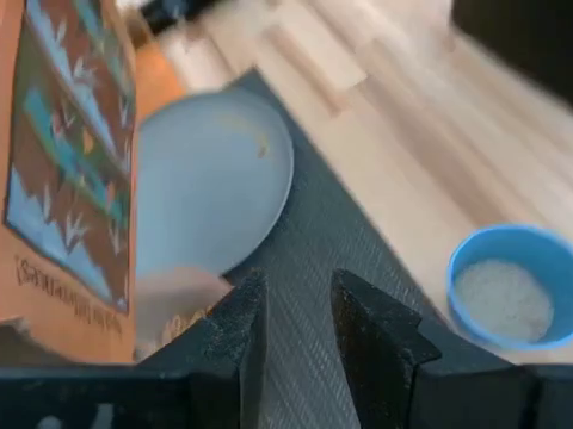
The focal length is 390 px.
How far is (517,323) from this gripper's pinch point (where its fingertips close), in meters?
0.259

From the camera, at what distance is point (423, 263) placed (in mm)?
364

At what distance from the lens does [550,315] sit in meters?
0.291

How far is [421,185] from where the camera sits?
1.300 ft

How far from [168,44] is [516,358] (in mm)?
610

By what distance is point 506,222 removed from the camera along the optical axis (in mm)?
360

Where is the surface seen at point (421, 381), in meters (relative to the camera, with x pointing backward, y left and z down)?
(-0.057, -0.020, 0.025)

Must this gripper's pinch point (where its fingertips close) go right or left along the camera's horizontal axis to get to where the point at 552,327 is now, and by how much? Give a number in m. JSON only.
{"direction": "right", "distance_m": 0.183}

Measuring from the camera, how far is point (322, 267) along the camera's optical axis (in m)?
0.386

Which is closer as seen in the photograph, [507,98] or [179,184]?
[507,98]

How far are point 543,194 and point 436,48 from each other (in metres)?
0.212

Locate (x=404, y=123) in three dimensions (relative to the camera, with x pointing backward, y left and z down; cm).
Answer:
(-43.2, -12.8, -10.0)

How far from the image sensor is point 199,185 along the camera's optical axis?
0.468m

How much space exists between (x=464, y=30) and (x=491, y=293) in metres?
0.309

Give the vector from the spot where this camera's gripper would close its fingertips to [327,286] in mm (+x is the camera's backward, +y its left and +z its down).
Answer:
(-267, -35, 50)

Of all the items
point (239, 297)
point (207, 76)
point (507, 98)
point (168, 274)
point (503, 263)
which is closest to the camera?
point (239, 297)

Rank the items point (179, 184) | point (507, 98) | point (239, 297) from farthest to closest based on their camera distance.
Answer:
point (179, 184) > point (507, 98) > point (239, 297)

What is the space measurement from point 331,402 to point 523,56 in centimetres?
38.2

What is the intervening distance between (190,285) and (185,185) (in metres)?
0.158

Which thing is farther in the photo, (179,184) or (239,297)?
(179,184)

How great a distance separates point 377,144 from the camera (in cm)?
42.9

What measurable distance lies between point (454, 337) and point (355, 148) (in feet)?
1.253

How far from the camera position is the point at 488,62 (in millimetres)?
435

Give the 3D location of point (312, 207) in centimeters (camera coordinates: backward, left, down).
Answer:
(-41.7, -2.7, -0.7)

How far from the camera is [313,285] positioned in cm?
38.0

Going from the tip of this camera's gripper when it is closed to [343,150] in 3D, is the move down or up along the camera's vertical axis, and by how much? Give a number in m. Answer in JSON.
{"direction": "up", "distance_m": 0.091}

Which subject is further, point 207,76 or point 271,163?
point 207,76
